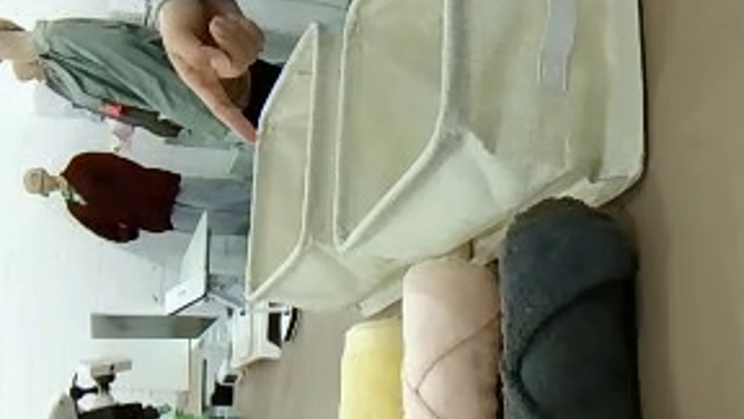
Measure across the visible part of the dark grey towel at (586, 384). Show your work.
Real size ≈ 7.3 cm
Edge pixels: (505, 389), (637, 382)
Size in the image = √((637 - 505)² + (389 - 382)²) = 132 px
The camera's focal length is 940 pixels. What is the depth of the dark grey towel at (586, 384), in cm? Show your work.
Distance = focal length · real size / size in the image = 940 · 7.3 / 132 = 52.0 cm
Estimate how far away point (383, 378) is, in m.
0.795
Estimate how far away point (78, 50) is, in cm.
261.9
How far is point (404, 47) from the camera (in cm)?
79.9
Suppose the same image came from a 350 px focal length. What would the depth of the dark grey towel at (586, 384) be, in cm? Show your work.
Distance = focal length · real size / size in the image = 350 · 7.3 / 132 = 19.4 cm
